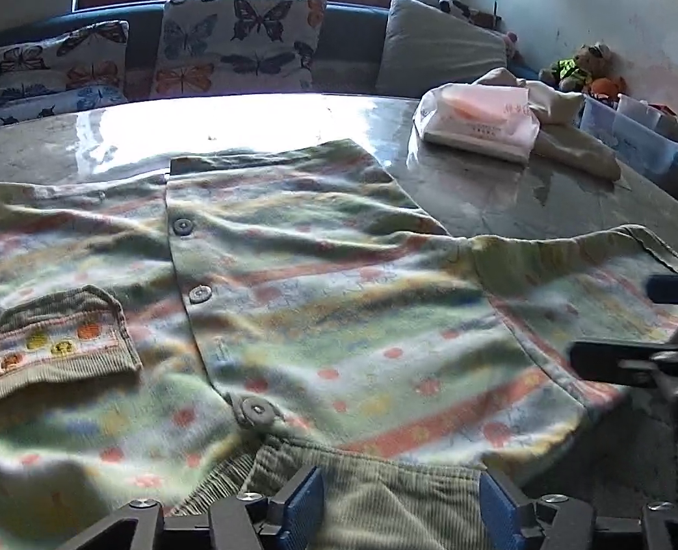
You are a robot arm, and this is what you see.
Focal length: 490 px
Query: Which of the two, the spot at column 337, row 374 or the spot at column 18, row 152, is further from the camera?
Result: the spot at column 18, row 152
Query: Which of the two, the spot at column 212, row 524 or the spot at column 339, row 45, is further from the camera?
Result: the spot at column 339, row 45
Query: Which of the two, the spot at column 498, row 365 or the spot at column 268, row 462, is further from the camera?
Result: the spot at column 498, row 365
